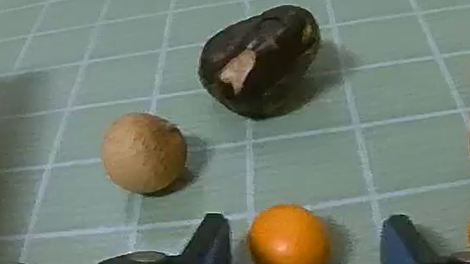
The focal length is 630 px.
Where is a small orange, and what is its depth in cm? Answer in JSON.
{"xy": [289, 239], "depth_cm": 15.7}
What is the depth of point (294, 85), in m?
0.22
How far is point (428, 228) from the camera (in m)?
0.17
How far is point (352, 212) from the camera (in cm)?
18.4
